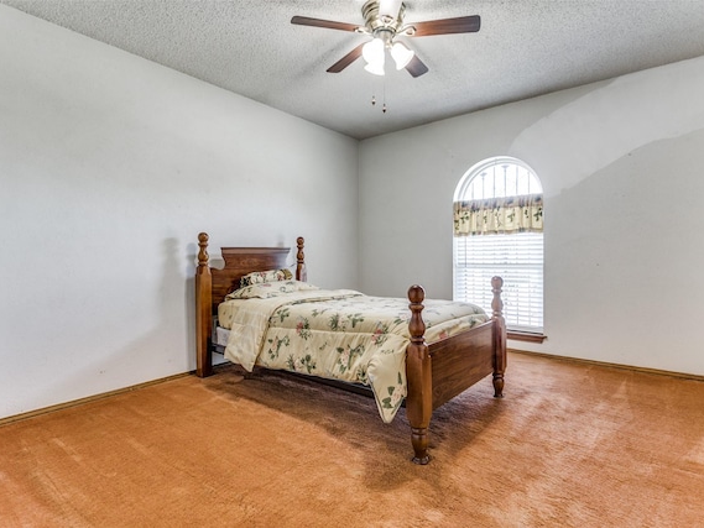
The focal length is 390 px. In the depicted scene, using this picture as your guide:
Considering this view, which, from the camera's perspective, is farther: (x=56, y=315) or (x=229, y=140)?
(x=229, y=140)

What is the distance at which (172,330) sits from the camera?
3.48 m

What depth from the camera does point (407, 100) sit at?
4.07m

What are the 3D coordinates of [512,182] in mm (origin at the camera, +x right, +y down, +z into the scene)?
(1771, -897, 4210)

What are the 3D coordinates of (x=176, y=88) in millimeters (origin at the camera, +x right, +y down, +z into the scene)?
(-1571, -1575, 3520)

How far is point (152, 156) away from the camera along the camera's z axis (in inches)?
132

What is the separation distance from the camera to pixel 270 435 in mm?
2317

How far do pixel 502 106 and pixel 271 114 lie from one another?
253cm

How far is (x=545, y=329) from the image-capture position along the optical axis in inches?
155

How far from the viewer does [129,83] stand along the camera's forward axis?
127 inches

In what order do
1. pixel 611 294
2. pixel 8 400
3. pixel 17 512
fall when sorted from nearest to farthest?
pixel 17 512
pixel 8 400
pixel 611 294

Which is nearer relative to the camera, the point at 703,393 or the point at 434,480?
the point at 434,480

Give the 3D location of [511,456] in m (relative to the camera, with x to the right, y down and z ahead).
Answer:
(0.84, 1.01, 2.00)

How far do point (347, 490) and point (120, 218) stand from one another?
8.83 feet

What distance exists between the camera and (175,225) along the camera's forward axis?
138 inches

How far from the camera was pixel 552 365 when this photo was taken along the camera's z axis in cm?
363

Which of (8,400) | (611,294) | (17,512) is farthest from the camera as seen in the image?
(611,294)

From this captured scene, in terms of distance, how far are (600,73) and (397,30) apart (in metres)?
2.15

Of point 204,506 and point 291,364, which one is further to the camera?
point 291,364

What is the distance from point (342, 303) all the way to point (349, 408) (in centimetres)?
79

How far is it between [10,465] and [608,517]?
2.83 meters

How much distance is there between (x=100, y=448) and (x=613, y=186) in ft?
14.4

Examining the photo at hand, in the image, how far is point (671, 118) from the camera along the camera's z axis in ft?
10.6
